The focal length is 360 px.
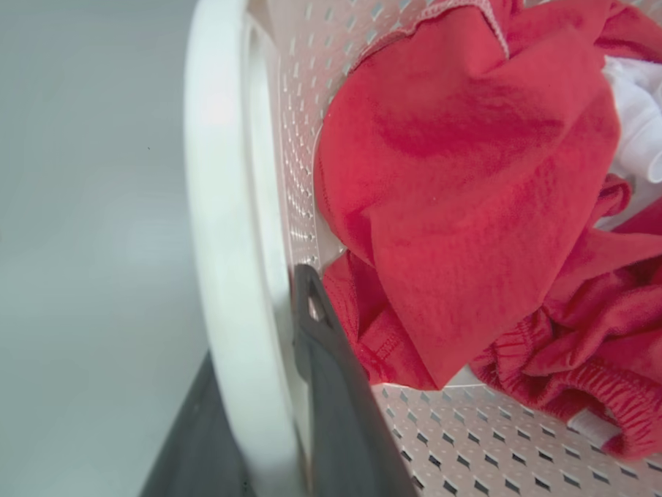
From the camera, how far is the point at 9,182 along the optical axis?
24.2cm

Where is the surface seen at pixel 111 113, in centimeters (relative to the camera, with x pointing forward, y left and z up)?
(26.1, 17.2, 10.7)

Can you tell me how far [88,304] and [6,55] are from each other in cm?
20.7

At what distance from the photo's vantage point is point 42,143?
248 millimetres

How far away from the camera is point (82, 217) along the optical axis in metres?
0.26

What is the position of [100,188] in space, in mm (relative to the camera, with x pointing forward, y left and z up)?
(258, 181, 48)

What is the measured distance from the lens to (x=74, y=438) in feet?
0.82

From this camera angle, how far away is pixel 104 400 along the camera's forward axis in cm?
25.6

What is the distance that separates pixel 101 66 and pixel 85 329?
0.687 ft

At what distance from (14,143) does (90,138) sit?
59 mm

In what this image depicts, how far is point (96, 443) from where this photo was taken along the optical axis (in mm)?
251

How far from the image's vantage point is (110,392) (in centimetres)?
25.7

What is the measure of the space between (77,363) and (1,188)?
151 mm

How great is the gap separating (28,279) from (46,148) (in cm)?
10.4

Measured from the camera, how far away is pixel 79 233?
0.25m

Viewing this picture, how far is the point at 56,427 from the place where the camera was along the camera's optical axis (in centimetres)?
24.7

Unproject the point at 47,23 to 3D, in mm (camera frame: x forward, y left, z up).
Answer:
(248, 221, 179)
